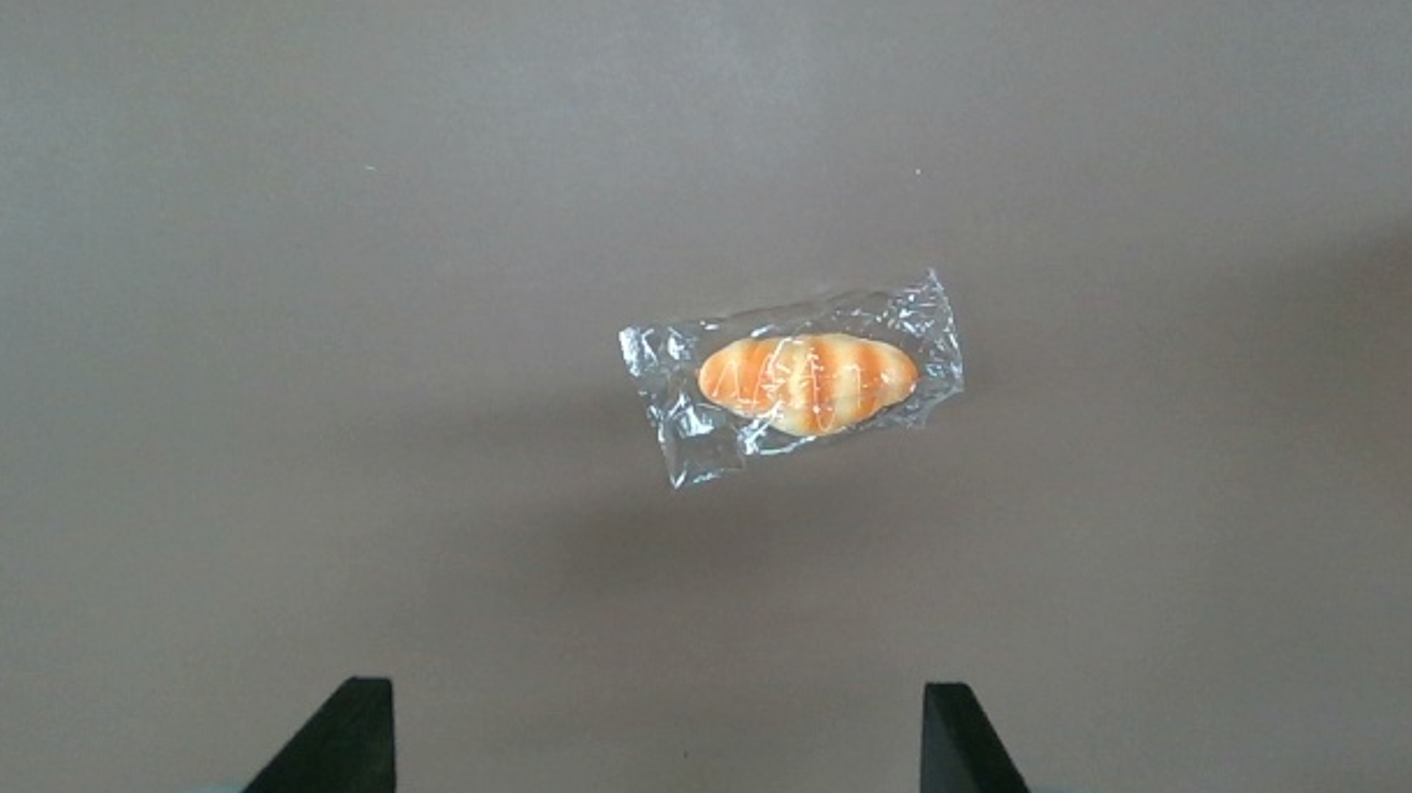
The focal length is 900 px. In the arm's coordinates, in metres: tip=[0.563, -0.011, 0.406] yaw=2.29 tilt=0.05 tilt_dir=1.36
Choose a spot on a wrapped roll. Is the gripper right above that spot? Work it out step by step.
Wrapped roll: at (798, 379)
Going straight down, the gripper lands at: (677, 313)
Offset right in the image ≈ 0.074 m
Offset up in the image ≈ -0.037 m
Image right, in the arm's axes = (cos(yaw), sin(yaw)) = (cos(2.29), sin(2.29)) = (-0.659, 0.752)
Image up, in the arm's axes = (-sin(yaw), cos(yaw)) = (-0.752, -0.659)
Move = offset right · image right + offset up · image up = 0.074 · (-0.659, 0.752) + (-0.037) · (-0.752, -0.659) = (-0.021, 0.080) m
New position = tip + move = (0.563, -0.011) + (-0.021, 0.080) = (0.542, 0.069) m
Length of the move = √((-0.021)² + 0.080²) = 0.083 m
Lined up (within 0.02 m)? 0.083 ≥ 0.02, so no
